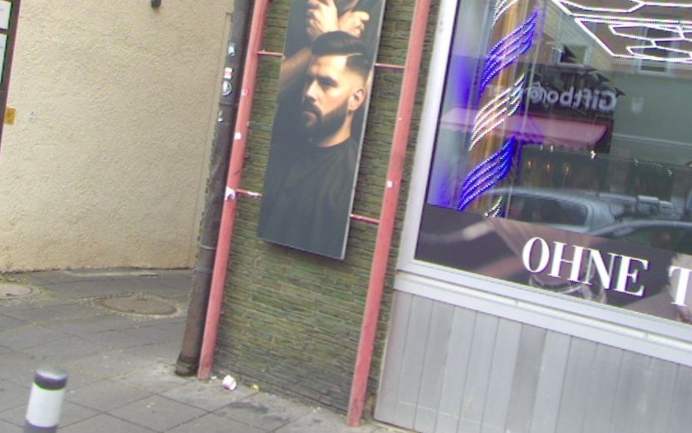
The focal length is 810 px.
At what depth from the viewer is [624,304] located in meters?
3.94

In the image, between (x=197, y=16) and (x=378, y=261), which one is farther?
(x=197, y=16)

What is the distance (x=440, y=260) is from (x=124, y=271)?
208 inches

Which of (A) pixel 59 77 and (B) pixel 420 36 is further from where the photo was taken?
(A) pixel 59 77

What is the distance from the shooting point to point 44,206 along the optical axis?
25.4 ft

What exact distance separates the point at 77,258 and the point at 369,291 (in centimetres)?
478

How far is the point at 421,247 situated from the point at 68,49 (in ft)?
15.7

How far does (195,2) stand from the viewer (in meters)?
9.09

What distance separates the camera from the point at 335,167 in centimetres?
452

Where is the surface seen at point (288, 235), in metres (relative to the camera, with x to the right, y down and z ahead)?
(-0.34, 0.10, 4.67)

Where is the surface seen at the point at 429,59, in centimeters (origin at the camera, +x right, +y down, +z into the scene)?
(44, -81, 435)

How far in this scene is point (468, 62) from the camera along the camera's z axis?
473cm

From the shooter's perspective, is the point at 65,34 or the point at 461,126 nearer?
the point at 461,126

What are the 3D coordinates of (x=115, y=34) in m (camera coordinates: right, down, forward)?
(-2.36, -1.80, 8.14)

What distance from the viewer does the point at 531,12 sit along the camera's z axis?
4487 millimetres

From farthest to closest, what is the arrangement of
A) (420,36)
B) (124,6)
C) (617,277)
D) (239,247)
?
(124,6) > (239,247) > (420,36) > (617,277)

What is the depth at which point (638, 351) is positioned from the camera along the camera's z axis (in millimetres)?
3922

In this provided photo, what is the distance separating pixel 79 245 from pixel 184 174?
5.56 ft

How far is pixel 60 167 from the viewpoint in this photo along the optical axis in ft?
25.7

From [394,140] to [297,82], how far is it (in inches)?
26.7

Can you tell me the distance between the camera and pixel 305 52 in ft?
15.2

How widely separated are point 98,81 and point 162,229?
6.41ft

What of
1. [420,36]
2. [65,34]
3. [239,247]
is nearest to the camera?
[420,36]
